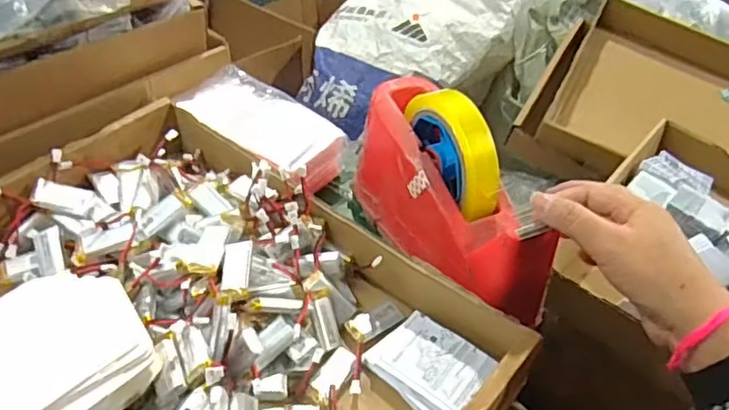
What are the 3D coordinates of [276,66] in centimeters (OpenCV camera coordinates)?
(-18.6, -29.3, 127.7)

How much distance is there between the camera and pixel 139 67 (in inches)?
21.41

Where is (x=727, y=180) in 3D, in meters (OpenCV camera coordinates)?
(0.481, -0.033, 0.797)

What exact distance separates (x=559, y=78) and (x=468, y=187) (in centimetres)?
63.4

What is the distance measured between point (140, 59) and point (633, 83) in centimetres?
85.2

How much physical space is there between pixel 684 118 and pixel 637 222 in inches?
31.31

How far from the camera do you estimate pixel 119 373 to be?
0.332 meters

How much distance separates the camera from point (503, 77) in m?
1.311

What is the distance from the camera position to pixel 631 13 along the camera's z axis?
1.087 m

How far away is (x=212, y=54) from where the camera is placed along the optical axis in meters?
0.589

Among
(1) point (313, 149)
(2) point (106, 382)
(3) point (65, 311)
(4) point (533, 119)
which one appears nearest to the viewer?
(2) point (106, 382)

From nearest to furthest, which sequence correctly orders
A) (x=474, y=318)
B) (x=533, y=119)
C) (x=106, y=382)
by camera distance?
(x=106, y=382), (x=474, y=318), (x=533, y=119)

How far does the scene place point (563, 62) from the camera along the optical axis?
1.002 m

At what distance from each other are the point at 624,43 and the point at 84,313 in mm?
1043

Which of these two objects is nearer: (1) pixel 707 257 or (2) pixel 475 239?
(2) pixel 475 239

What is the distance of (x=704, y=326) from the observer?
1.034 feet

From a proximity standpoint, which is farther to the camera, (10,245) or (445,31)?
(445,31)

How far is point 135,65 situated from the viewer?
1.777ft

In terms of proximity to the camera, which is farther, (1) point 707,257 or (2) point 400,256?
(1) point 707,257

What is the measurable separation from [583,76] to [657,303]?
799 mm

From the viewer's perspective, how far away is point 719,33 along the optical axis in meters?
1.229

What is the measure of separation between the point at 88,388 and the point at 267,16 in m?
1.168

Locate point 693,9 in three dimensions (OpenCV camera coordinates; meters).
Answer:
(0.664, -0.395, 1.214)
